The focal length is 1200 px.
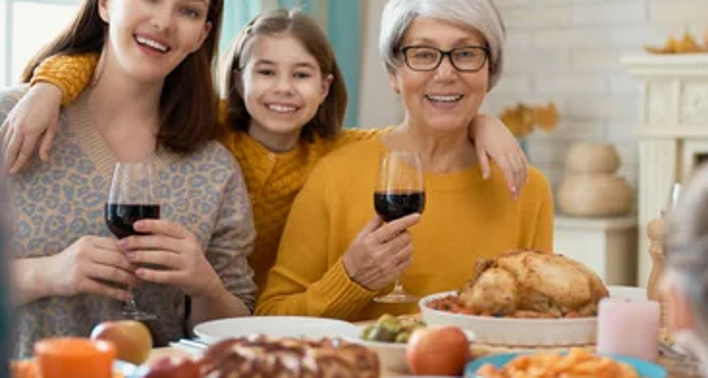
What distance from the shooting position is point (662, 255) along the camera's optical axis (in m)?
2.10

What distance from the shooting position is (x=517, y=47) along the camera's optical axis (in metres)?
5.36

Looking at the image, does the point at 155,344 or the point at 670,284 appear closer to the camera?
the point at 670,284

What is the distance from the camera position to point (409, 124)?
9.13 feet

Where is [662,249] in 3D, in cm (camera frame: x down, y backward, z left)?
(11, -208, -54)

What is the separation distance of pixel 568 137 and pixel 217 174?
9.42ft

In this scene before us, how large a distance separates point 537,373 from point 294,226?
44.7 inches

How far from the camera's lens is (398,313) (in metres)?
2.53

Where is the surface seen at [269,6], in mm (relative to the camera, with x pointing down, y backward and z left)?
(-722, -4745, 336)

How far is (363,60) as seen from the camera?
5376mm

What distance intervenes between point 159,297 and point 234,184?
11.7 inches

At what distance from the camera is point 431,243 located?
2660 mm

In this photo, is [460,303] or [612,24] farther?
[612,24]

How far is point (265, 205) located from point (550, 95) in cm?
276

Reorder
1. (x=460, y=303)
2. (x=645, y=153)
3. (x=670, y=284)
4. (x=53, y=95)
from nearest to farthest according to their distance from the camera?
(x=670, y=284)
(x=460, y=303)
(x=53, y=95)
(x=645, y=153)

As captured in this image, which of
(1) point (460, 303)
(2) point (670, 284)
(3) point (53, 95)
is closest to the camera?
(2) point (670, 284)

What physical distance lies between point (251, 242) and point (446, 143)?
0.50m

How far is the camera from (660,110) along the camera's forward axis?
4.71m

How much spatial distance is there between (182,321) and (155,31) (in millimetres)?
625

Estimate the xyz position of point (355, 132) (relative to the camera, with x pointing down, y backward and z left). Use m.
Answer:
(-0.14, -2.90, 0.00)

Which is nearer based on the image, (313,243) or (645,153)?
(313,243)

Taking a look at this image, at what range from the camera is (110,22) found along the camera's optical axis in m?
2.60

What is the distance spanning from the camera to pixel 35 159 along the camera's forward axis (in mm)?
2544
